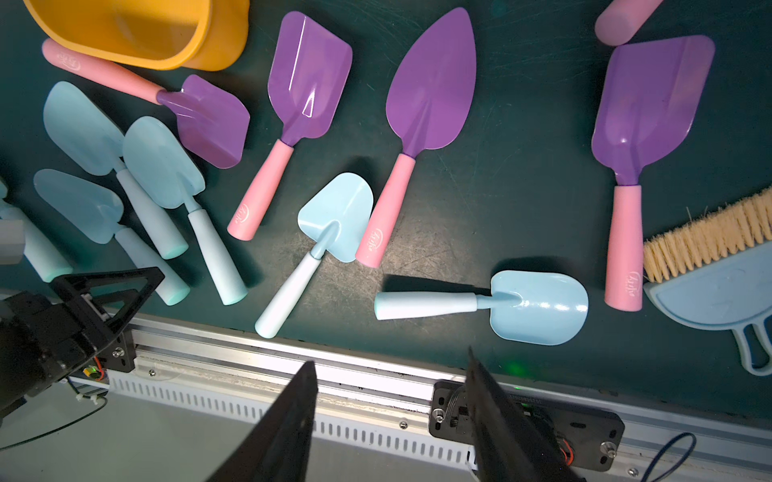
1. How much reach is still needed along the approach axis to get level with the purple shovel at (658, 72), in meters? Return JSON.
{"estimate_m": 0.172}
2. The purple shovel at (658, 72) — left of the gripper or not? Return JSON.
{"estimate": false}
